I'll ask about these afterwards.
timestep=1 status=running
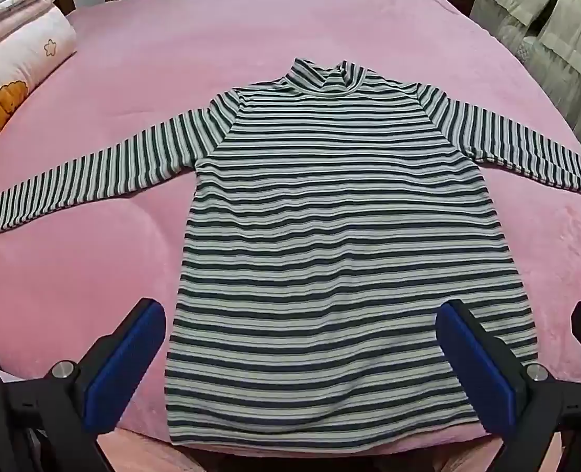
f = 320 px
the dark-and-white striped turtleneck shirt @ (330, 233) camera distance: 37.9 cm.
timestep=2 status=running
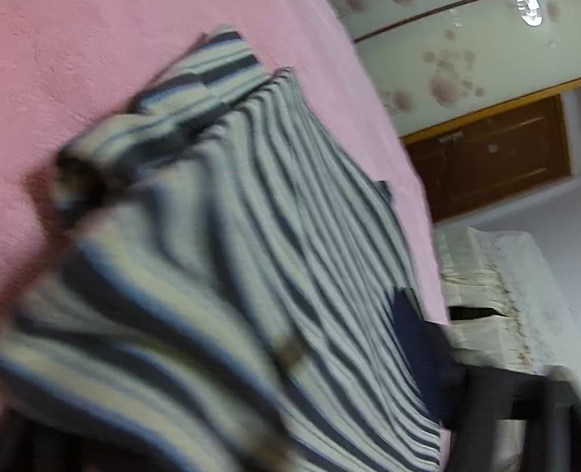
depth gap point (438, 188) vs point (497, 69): 123.0 cm.
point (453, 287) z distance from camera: 145.1 cm.
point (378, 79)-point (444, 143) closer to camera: Point (378, 79).
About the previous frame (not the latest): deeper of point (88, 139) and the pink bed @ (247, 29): The pink bed @ (247, 29).
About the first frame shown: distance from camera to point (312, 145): 46.6 cm.
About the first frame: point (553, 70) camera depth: 86.7 cm.
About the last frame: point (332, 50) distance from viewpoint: 57.0 cm.
